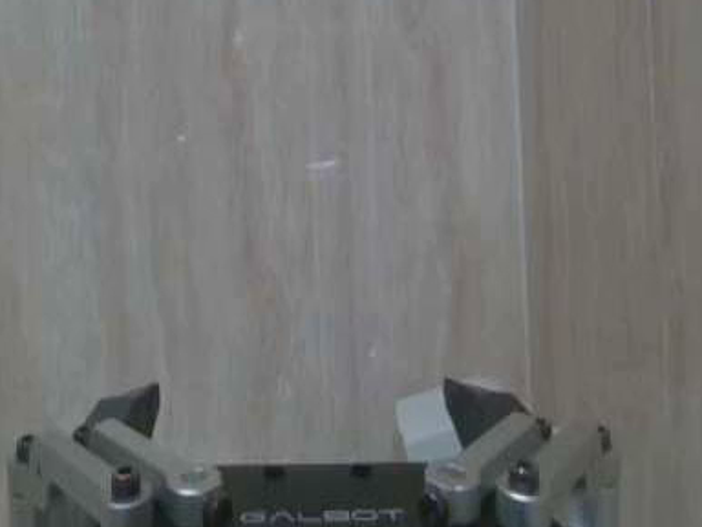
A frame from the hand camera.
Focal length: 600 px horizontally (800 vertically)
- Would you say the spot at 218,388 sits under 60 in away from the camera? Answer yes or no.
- Yes
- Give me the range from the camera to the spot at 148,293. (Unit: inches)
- 25.4 in.
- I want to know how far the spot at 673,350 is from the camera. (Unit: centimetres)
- It's roughly 41.4 cm from the lens.
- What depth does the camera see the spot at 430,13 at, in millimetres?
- Depth: 643 mm.
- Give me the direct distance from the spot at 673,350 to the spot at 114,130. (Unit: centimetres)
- That's roughly 54.2 cm.
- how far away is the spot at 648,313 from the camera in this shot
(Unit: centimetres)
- I'd say 44.1 cm.
